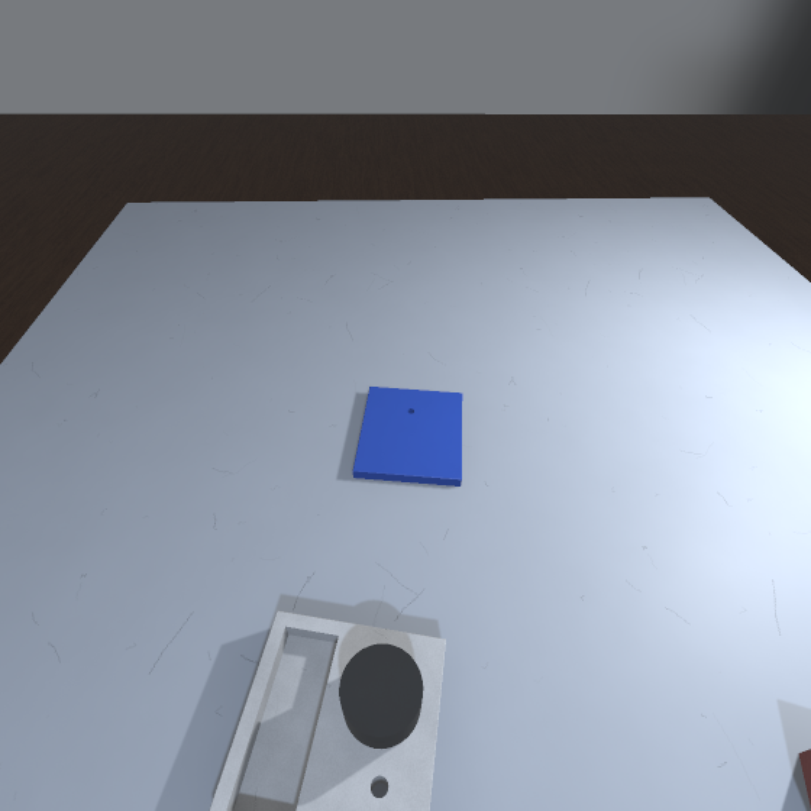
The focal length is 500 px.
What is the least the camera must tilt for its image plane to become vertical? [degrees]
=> 45
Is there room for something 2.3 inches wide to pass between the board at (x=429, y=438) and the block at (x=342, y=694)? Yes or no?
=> Yes.
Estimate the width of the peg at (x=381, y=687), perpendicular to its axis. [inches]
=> 1.7
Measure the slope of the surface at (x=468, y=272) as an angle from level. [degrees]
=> 0
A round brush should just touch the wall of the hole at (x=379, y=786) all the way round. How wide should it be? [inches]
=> 0.3
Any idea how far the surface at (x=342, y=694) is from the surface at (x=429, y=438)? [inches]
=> 8.3
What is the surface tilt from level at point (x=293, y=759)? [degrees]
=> 0
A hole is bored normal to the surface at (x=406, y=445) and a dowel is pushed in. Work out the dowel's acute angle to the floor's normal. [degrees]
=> 0
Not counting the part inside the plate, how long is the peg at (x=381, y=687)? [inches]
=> 1.0
